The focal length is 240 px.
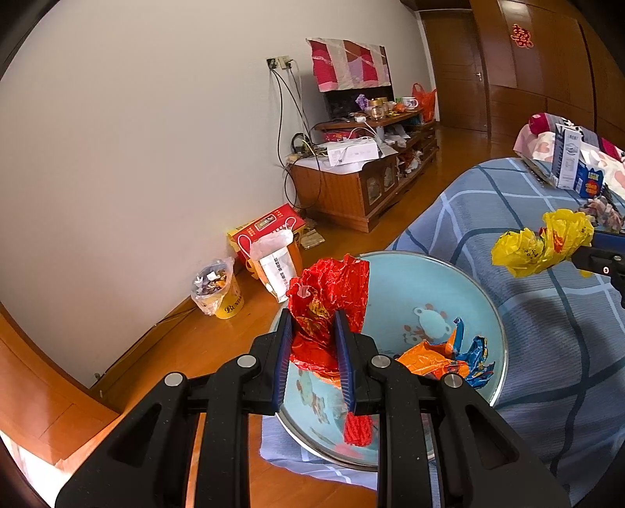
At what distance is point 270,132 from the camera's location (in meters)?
1.24

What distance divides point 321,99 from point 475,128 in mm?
2988

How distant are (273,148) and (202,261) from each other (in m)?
0.75

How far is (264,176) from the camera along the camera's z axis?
1305 mm

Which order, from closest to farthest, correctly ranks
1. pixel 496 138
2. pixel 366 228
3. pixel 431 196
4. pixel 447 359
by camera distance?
pixel 447 359 < pixel 366 228 < pixel 431 196 < pixel 496 138

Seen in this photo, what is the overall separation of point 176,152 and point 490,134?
370.2 cm

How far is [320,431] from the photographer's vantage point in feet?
0.65

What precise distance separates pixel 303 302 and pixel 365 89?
6.011 ft

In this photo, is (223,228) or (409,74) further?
(409,74)

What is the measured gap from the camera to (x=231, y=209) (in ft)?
4.01

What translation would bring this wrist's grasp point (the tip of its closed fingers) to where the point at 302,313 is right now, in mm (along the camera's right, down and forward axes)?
(-5, -7, -12)

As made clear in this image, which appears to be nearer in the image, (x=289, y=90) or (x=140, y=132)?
(x=140, y=132)

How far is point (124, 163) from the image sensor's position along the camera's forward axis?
2.453 feet

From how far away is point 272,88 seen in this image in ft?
3.72

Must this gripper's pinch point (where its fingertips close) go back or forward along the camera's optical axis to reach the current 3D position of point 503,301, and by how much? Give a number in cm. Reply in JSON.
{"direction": "forward", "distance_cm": 4.6}

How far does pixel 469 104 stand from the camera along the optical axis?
101.73 inches

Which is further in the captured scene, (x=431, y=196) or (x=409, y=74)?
(x=409, y=74)

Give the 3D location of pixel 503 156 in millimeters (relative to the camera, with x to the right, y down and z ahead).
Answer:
(2221, -1178, 1978)

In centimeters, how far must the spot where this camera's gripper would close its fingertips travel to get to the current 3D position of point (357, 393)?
6.8

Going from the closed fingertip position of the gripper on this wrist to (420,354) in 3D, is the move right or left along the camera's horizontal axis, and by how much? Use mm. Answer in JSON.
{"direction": "right", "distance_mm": 54}

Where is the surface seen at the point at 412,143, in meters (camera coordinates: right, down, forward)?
(0.718, -0.823, 1.499)

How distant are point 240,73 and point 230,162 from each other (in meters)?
0.52

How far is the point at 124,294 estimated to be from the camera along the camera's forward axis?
88.9 cm

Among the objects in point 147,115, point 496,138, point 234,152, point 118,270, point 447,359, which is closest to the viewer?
point 447,359

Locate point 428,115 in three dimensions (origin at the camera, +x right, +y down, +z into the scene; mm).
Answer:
(976, -1206, 1618)

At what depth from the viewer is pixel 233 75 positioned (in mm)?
946

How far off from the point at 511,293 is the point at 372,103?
1.37 metres
